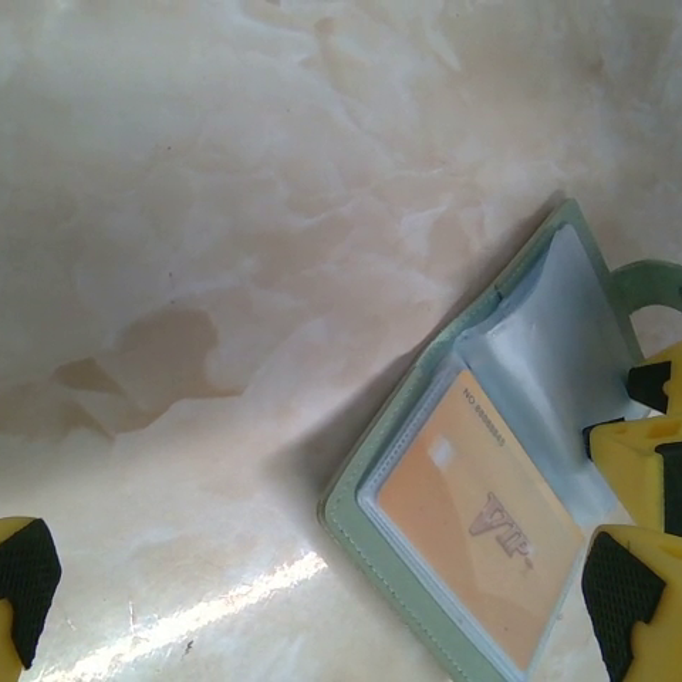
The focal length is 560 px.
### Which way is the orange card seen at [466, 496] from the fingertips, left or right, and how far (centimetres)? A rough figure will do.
5 centimetres to the right

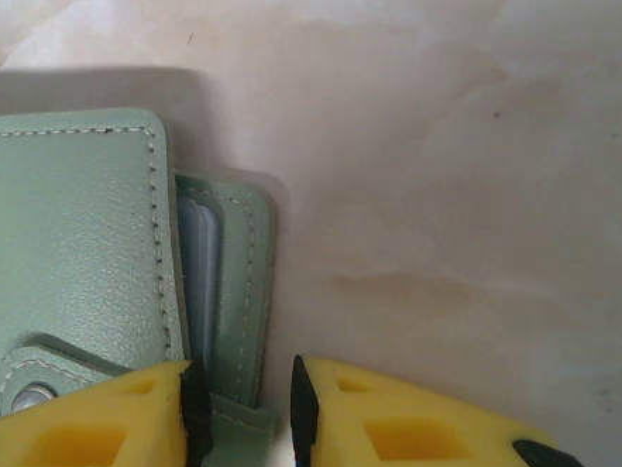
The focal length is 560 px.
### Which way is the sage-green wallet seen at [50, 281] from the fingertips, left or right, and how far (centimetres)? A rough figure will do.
4 centimetres to the left

